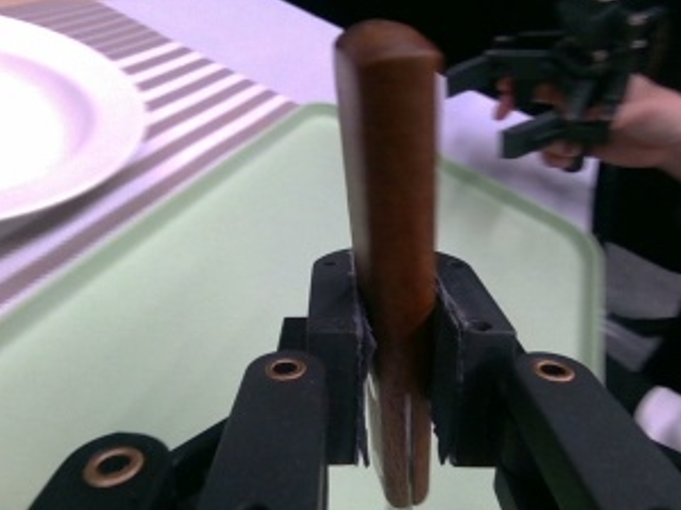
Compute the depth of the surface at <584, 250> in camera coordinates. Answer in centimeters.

39.1 centimeters

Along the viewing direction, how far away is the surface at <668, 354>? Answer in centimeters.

48.8 centimeters

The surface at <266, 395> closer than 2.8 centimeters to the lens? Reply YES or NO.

NO

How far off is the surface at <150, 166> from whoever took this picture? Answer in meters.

0.319 meters

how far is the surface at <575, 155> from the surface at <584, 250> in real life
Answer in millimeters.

80 millimeters

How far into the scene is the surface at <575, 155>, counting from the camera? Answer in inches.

15.9 inches

